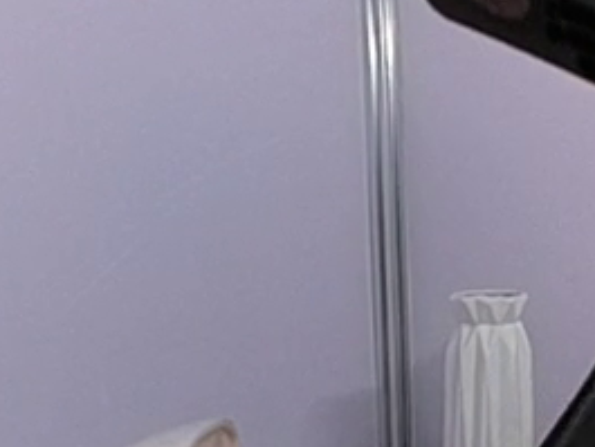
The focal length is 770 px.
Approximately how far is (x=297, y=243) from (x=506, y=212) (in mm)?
227

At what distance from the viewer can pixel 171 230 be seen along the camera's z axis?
70.2 cm

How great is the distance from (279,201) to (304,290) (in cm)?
10.2

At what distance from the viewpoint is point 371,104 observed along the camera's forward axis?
0.897 meters

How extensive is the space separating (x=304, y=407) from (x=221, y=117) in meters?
0.323

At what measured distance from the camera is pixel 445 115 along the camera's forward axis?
855 millimetres

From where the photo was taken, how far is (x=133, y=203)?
675 mm

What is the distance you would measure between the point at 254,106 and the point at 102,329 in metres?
0.276

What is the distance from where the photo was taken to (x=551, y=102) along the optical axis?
0.757 m

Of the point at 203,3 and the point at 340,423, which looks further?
the point at 340,423

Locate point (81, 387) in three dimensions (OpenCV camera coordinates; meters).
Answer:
(-0.186, 0.138, 0.631)

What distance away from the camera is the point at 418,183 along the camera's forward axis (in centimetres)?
88.8

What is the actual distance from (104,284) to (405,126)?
419mm

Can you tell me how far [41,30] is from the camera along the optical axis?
0.610 m

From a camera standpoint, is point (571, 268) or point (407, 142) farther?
point (407, 142)

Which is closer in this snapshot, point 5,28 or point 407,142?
point 5,28

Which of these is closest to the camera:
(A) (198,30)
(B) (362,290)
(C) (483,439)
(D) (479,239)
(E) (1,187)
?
(E) (1,187)

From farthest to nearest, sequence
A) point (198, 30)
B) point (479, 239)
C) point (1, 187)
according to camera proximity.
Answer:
point (479, 239) > point (198, 30) > point (1, 187)

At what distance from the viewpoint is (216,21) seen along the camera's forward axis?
743 mm

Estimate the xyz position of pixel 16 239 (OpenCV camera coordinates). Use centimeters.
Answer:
(-22.8, 1.0, 59.6)

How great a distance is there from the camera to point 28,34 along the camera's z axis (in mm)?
601

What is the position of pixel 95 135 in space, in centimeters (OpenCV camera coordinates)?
(-17.5, -7.7, 64.8)

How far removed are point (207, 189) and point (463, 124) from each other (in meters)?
0.299
